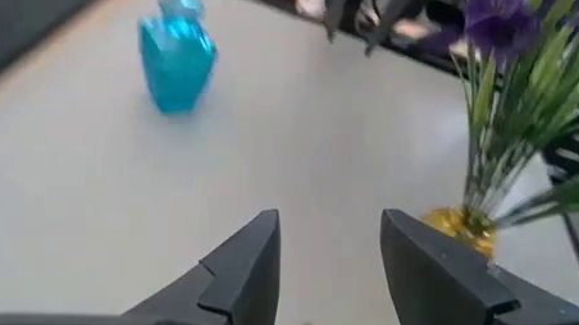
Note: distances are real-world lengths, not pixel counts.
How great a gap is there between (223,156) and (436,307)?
0.412 meters

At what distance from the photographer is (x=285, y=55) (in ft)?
2.168

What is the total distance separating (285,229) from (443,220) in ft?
0.507

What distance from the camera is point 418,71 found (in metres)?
0.756

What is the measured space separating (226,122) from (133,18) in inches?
9.36

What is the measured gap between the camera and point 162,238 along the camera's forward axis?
0.377 meters

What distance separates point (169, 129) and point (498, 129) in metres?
0.340

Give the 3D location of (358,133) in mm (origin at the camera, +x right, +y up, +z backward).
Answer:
(96, 40, -577)

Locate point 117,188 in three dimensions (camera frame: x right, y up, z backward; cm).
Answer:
(-16.6, -2.5, -40.1)

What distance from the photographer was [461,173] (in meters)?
0.585

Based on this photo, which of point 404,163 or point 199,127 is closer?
point 199,127

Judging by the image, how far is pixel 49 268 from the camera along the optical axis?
329 mm

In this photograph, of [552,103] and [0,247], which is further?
[0,247]

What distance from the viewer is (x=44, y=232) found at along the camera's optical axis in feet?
1.142

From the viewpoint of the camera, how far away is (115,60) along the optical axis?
53.1 centimetres

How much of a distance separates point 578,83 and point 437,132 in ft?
1.187

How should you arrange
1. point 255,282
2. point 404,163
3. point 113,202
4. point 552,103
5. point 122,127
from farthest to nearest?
1. point 404,163
2. point 122,127
3. point 113,202
4. point 552,103
5. point 255,282

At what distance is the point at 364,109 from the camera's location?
622mm

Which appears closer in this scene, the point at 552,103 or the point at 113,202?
the point at 552,103

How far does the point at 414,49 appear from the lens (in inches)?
29.81

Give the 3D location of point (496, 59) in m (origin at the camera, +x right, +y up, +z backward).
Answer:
(0.099, 0.049, -0.197)

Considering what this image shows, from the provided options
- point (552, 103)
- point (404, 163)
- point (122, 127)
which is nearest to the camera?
point (552, 103)

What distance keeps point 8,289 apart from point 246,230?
306mm
